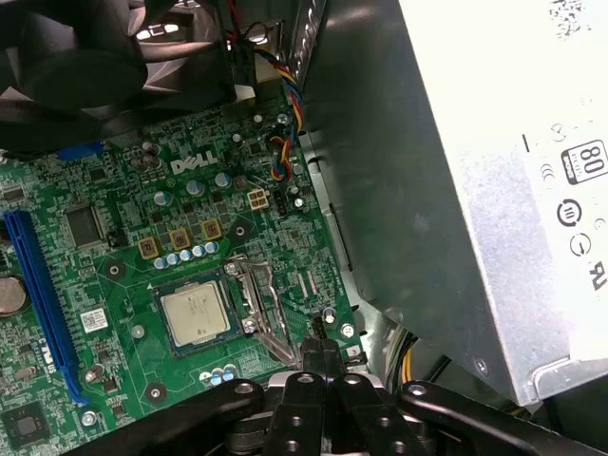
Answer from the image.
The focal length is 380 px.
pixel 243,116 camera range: 0.221 m
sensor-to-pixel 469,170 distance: 0.088 m
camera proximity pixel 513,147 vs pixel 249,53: Pixel 513,147
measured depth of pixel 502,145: 0.088 m
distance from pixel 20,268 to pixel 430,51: 0.233 m
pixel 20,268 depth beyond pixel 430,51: 0.123 m
